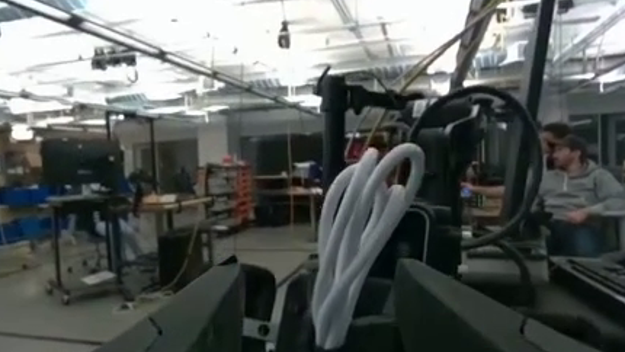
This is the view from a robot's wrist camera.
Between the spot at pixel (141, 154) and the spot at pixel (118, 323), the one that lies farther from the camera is the spot at pixel (141, 154).
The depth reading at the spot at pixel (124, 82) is 5.6m.
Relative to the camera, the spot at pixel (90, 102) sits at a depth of 5.6m.
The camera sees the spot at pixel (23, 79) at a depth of 5.5m.
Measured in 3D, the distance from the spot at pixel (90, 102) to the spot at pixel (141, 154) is 0.9m.
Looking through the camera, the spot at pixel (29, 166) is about 5.0m away.
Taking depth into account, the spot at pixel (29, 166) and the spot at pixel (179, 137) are 1.7m apart.
